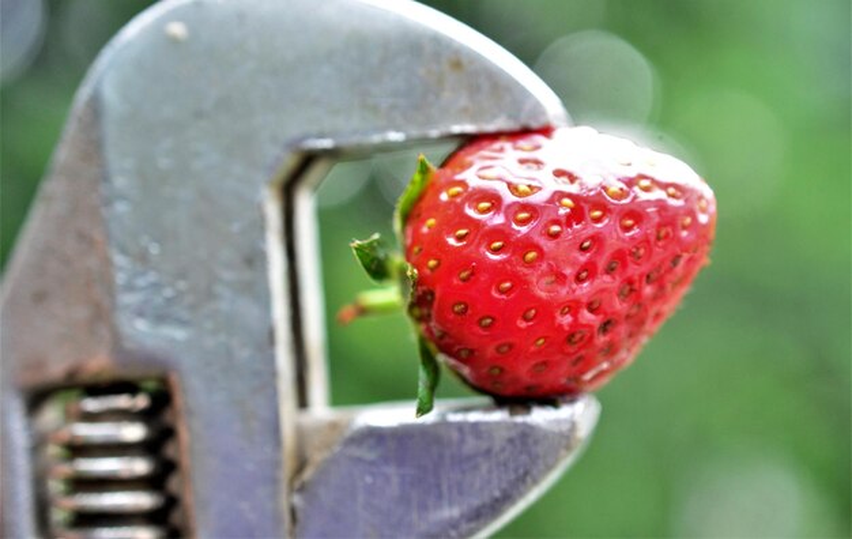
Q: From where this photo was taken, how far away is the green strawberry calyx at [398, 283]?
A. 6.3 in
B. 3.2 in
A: A
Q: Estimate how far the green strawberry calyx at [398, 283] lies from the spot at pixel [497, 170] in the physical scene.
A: 0.6 in
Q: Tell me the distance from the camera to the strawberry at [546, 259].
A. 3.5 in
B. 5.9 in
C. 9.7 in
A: B
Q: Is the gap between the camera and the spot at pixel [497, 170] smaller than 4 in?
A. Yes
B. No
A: B
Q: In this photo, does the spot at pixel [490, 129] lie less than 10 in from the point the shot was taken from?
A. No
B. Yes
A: B
